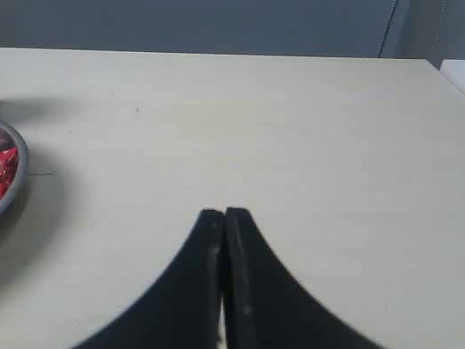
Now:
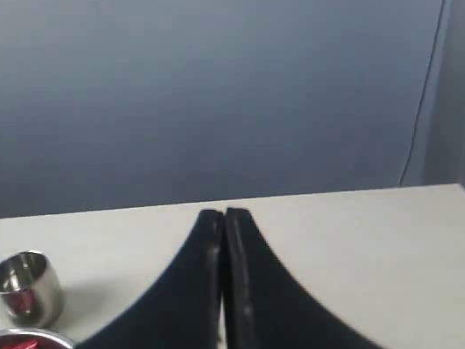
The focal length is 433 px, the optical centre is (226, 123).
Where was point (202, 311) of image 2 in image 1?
on the gripper
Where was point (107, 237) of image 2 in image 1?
[54, 67]
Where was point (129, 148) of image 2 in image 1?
[87, 12]
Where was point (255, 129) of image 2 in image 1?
[224, 7]
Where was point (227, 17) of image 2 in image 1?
out of view
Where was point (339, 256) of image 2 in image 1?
[299, 98]
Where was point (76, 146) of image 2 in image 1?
[27, 2]
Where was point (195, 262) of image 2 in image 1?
on the gripper
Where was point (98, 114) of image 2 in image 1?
out of view
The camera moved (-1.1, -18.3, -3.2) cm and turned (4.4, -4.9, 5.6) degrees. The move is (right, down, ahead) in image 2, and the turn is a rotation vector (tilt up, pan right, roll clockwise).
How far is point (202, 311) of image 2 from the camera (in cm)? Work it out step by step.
Match in image 1: it moves with the camera, so can't triangulate
Estimated depth ≈ 6.9 cm
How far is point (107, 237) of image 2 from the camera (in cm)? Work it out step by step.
Match in image 1: (54, 67)
Lens distortion: small
With the camera's turn undone = (54, 67) rotated by (-4.4, 4.9, -5.6) degrees = (93, 116)
Shift in y = 116 − 237 = -121 px
Pixels from centre = 116 − 123 = -7 px
Depth = (focal length × move down − pixels from centre × move ahead) / shift = (433 × (-18.3) − (-7) × (-3.2)) / (-121) = (-7923.9 − 22.4) / (-121) = -7946.3 / (-121) = 65.7 cm
